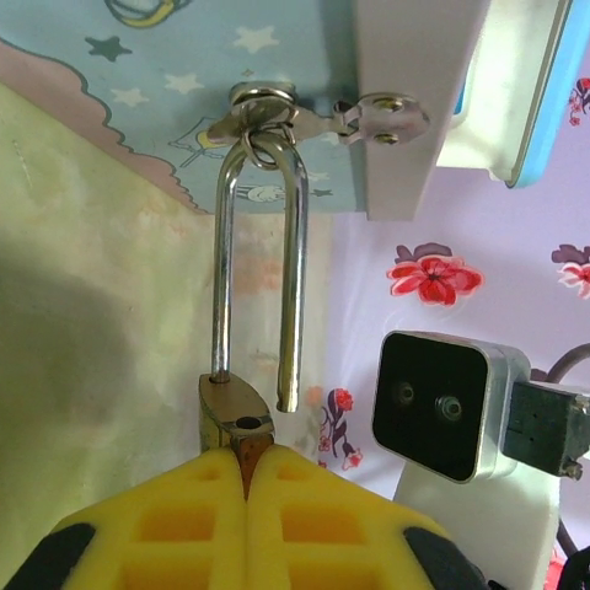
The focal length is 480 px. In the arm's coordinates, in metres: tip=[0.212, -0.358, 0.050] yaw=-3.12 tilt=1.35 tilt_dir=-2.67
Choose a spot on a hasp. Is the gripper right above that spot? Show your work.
Hasp: at (271, 110)
Where the gripper would land: (68, 426)
Gap right in the image ≈ -0.015 m, after correcting for the viewing angle (in raw pixels, the point is right of the landing spot)
Gap up in the image ≈ 0.060 m
Image right, in the arm's axes = (cos(yaw), sin(yaw)) = (cos(-3.12), sin(-3.12)) = (-1.000, -0.022)
Image up, in the arm's axes = (-sin(yaw), cos(yaw)) = (0.022, -1.000)
Move = gap right × image right + gap up × image up = -0.015 × (-1.000, -0.022) + 0.060 × (0.022, -1.000) = (0.016, -0.060) m
Target = tip + move = (0.212, -0.358) + (0.016, -0.060) = (0.228, -0.418) m
Length of the move = √(0.016² + (-0.060)²) = 0.062 m
Lined up (within 0.02 m)? 0.062 ≥ 0.02, so no
